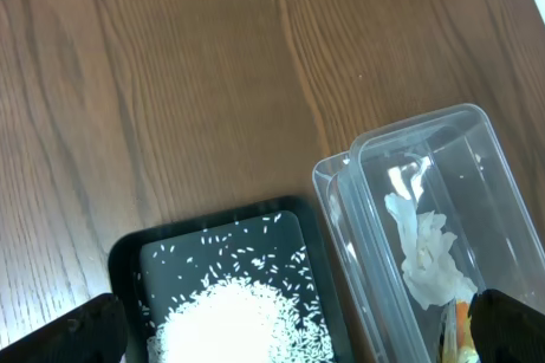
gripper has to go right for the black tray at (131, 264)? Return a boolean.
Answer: false
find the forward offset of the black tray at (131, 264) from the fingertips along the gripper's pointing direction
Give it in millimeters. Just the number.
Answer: 218
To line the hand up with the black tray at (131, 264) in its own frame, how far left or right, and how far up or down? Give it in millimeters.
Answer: 155 to the left / 162 down
